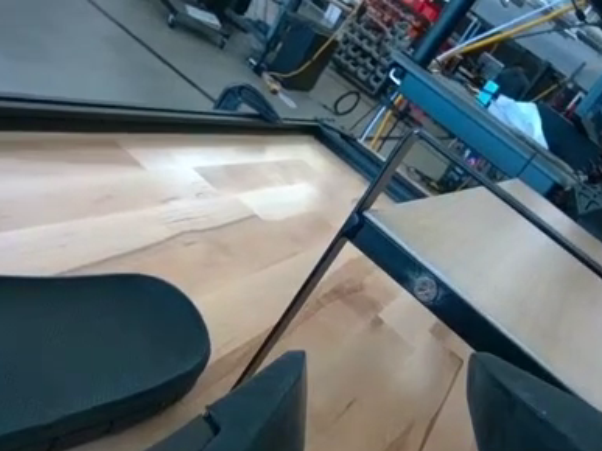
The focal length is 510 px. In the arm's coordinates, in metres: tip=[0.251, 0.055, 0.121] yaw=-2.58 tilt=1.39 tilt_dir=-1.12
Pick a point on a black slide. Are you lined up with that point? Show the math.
Black slide: at (59, 361)
Spot straight below the gripper: below the image
Offset right in the image ≈ -0.076 m
Offset up in the image ≈ 0.068 m
Image right, in the arm's axes = (cos(yaw), sin(yaw)) = (cos(-2.58), sin(-2.58)) = (-0.846, -0.533)
Image up, in the arm's axes = (-sin(yaw), cos(yaw)) = (0.533, -0.846)
Move = offset right × image right + offset up × image up = -0.076 × (-0.846, -0.533) + 0.068 × (0.533, -0.846) = (0.101, -0.017) m
New position = tip + move = (0.251, 0.055) + (0.101, -0.017) = (0.352, 0.038) m
Distance to move = √(0.101² + (-0.017)²) = 0.102 m
Lined up (within 0.02 m)? 0.102 ≥ 0.02, so no
